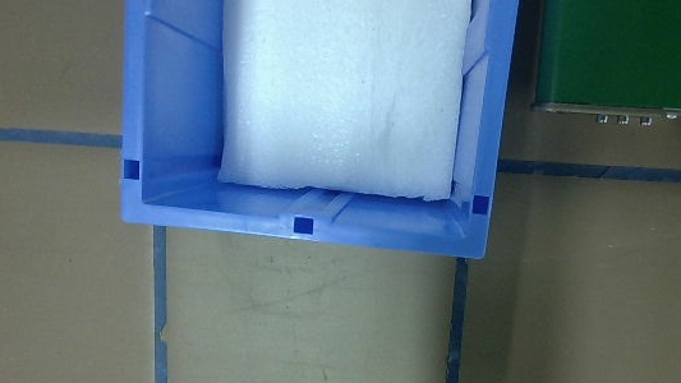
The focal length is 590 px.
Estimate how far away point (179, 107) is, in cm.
35.7
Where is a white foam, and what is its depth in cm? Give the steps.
Position in the image: (345, 38)
Opposite edges: (224, 56), (461, 75)
Size in the image = √((461 − 224)² + (75 − 56)²) = 238 px
Physical size ≈ 16.2 cm
Depth = focal length × physical size ÷ size in the image = 590 × 16.2 ÷ 238 = 40.2 cm
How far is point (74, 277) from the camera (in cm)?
47.0
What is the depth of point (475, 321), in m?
0.47
